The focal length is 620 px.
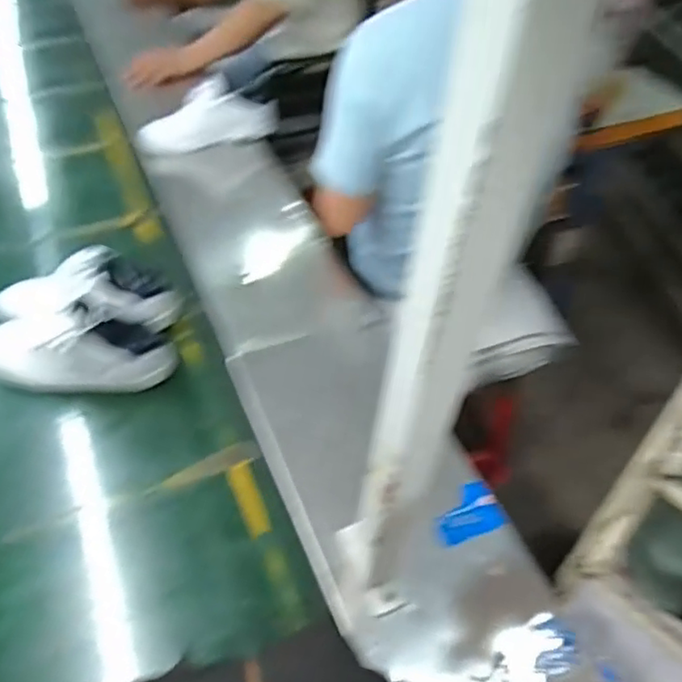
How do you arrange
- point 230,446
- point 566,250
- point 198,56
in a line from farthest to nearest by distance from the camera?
point 566,250 > point 198,56 > point 230,446

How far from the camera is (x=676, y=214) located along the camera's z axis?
1961 mm

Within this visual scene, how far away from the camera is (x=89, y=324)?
2.787 feet

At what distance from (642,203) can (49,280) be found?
186.0 centimetres

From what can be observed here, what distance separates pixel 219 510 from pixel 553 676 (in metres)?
0.44

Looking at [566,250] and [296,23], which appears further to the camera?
[566,250]

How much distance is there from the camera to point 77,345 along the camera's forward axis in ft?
2.76

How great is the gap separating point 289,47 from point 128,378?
42.94 inches

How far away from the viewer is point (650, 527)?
74.3cm

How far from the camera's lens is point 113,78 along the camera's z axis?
1.64 metres

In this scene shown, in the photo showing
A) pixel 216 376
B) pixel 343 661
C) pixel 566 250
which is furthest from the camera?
pixel 566 250

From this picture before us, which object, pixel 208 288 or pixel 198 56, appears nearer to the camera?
pixel 208 288

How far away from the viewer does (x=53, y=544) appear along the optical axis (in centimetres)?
77.6

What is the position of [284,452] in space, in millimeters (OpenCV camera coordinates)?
(-77, 152, 838)

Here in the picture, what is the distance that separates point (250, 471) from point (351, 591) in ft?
0.73

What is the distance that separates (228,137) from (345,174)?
33.8 centimetres

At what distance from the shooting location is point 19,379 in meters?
0.81

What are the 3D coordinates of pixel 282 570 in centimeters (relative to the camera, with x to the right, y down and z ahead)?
(-7.2, 28.4, 76.4)

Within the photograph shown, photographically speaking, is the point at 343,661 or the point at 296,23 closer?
the point at 343,661

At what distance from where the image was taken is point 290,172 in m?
1.37

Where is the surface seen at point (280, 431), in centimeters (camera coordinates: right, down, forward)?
(-8.2, 12.2, 84.1)

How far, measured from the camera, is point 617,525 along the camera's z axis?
0.68 metres

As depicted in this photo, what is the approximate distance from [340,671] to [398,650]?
68 millimetres
